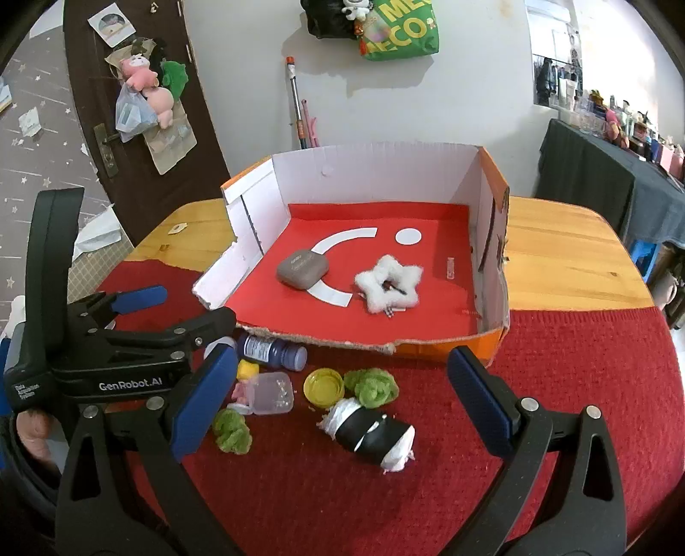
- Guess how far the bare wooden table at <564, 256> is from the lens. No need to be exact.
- 25 cm
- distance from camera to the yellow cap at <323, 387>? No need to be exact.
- 19 cm
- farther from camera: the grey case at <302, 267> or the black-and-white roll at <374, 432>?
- the grey case
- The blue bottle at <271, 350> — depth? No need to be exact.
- 20 cm
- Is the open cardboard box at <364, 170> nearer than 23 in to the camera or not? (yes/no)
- yes
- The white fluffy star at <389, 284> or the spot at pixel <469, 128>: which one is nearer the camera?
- the white fluffy star at <389, 284>
